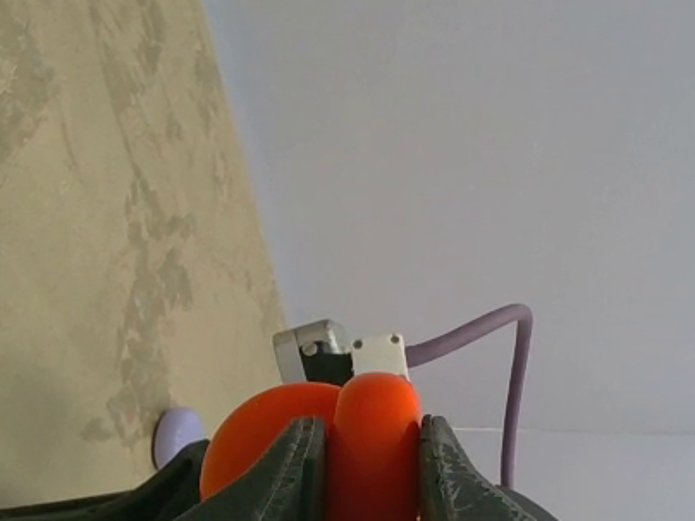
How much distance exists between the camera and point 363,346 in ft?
0.747

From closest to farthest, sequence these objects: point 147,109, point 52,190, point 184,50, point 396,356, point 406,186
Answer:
point 396,356 < point 52,190 < point 147,109 < point 184,50 < point 406,186

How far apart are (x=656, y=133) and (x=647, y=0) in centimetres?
13.1

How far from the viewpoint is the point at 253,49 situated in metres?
0.609

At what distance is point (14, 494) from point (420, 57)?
0.457 metres

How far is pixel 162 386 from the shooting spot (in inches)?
18.68

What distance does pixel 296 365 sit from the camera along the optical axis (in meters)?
0.237

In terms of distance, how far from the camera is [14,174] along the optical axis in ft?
1.046

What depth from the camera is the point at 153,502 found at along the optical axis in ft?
0.731

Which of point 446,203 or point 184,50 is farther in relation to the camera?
point 446,203

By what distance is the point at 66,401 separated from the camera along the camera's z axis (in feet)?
1.165

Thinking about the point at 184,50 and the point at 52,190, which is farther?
the point at 184,50

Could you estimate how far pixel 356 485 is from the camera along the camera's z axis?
13.1 centimetres

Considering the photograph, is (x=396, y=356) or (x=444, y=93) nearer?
(x=396, y=356)

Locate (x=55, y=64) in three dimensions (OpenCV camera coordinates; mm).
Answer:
(-143, -96, 352)

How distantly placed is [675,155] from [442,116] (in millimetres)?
231

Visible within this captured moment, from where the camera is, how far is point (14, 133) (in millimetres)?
320

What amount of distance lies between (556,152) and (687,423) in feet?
1.852

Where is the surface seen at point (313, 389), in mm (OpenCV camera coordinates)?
(-8, 32, 165)

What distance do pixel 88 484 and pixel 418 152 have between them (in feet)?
1.409

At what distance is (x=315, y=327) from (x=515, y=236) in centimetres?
53.3

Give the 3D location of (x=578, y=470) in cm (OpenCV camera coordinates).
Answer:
(34.8, 31.5, 95.7)

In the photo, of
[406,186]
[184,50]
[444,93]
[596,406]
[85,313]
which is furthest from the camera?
[596,406]
